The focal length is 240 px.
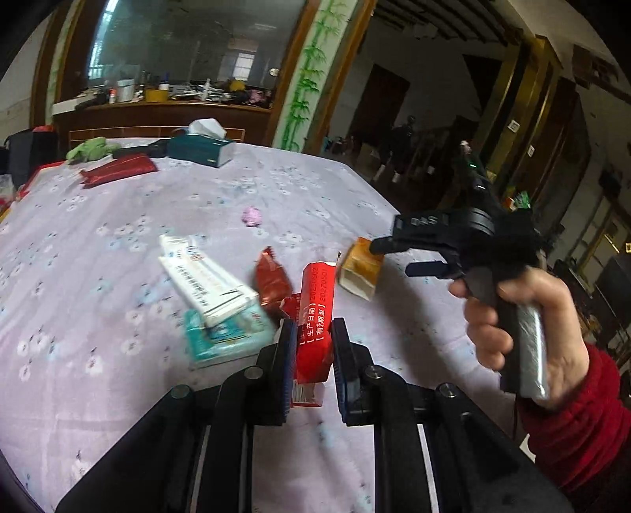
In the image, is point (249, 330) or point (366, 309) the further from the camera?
point (366, 309)

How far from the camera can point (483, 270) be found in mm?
167

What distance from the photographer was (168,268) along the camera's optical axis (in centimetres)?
21.0

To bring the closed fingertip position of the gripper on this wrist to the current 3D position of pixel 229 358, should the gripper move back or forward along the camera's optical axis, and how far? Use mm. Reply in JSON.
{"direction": "forward", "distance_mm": 45}

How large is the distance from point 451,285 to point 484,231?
6.7 cm

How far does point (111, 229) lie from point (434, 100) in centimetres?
576.5

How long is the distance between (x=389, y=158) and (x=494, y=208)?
3413 mm

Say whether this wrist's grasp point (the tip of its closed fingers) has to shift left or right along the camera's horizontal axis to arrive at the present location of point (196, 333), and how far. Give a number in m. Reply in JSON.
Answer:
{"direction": "left", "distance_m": 0.093}

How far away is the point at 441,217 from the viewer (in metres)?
0.171

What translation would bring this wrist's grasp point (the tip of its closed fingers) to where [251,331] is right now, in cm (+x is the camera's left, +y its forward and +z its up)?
(5.0, 5.7, -2.1)

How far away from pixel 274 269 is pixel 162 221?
0.196m

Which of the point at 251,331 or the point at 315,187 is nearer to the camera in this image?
the point at 251,331

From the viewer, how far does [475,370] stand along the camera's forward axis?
239 mm

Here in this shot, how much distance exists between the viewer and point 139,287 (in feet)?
0.657

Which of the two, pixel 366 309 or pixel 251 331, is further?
pixel 366 309

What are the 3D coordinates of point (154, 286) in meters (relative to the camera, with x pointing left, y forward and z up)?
(0.163, 0.210, -0.024)

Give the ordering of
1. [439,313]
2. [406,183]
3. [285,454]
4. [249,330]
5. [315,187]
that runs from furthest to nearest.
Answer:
[406,183], [315,187], [439,313], [249,330], [285,454]

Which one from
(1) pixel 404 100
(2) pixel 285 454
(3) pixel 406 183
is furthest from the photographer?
(1) pixel 404 100

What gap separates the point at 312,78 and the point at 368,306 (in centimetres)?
123.1

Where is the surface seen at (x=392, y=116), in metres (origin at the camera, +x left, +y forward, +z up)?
(-1.658, 4.251, 3.079)

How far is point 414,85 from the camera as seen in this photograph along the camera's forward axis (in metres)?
3.793

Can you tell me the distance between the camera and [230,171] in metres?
0.481

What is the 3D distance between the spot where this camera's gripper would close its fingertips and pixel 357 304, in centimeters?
16.3

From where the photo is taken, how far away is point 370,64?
3.450 m

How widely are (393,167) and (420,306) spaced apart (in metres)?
3.366

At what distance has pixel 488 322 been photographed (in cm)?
14.8

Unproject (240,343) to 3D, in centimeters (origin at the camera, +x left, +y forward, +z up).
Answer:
(5.8, 17.6, -6.3)
